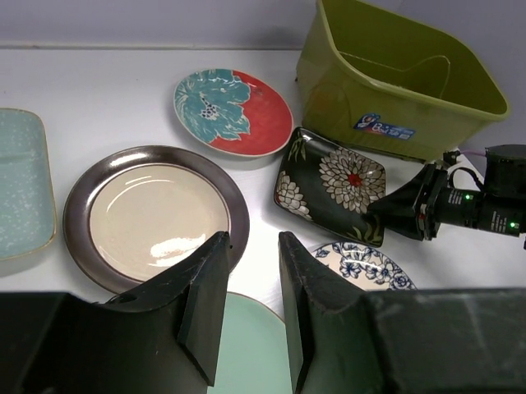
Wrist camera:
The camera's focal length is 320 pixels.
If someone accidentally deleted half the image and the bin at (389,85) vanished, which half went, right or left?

right

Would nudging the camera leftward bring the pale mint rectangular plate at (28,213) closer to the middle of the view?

yes

